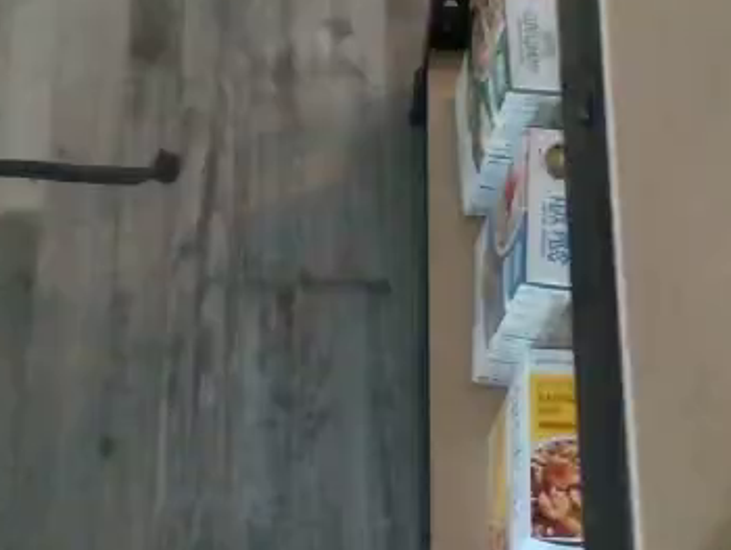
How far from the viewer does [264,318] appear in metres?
1.139

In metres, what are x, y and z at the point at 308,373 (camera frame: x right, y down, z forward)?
(-0.051, 0.087, 1.118)

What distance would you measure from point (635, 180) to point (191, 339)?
78.9 cm

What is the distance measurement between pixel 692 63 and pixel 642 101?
2.2cm

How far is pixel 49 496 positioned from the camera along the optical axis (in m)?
1.062

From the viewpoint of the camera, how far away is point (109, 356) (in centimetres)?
111.8

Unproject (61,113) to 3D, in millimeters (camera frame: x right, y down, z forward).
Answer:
(-284, -150, 1227)

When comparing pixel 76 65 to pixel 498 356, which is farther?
pixel 76 65

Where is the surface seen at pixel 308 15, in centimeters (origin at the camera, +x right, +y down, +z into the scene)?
(-5.6, -25.8, 128.9)

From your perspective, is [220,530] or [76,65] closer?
[220,530]

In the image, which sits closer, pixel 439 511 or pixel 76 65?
pixel 439 511

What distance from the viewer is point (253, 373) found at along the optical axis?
111.6 cm

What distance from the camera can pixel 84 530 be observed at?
105.1 cm

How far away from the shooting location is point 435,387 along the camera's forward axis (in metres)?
1.041

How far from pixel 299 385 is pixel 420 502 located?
0.150m

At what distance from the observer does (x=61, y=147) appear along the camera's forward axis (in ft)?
3.974

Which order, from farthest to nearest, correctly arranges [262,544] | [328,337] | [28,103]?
[28,103] → [328,337] → [262,544]

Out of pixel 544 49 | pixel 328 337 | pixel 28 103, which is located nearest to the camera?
pixel 544 49

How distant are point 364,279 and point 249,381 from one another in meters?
0.144

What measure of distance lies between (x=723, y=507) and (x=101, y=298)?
0.872m

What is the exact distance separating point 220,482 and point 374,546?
14.2 centimetres

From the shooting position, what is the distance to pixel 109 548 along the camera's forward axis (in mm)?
1044

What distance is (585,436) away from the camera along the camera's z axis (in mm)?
395
